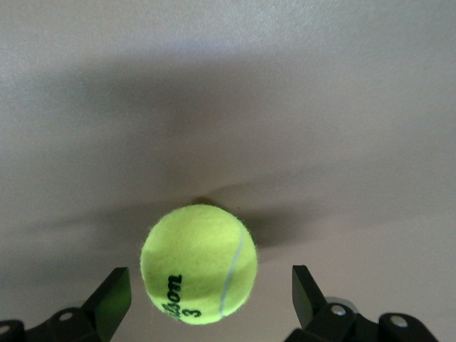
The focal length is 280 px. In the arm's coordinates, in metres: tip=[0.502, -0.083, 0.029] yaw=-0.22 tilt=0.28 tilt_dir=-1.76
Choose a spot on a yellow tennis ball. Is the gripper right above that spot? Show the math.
Yellow tennis ball: pixel (200, 260)
Going straight down, the gripper lands at: (211, 272)
Gap right in the image ~ -0.004 m
Gap up in the image ~ 0.023 m
Image right, in the arm's axes = (cos(yaw), sin(yaw)) = (cos(-0.22), sin(-0.22)) = (0.976, -0.218)
Image up, in the arm's axes = (-sin(yaw), cos(yaw)) = (0.218, 0.976)
Move = gap right * image right + gap up * image up = -0.004 * (0.976, -0.218) + 0.023 * (0.218, 0.976) = (0.001, 0.023) m
New position = tip + move = (0.502, -0.083) + (0.001, 0.023) = (0.503, -0.060) m
Length of the move = sqrt(0.001**2 + 0.023**2) = 0.023 m
Lined up (within 0.02 m)? 0.023 >= 0.02, so no
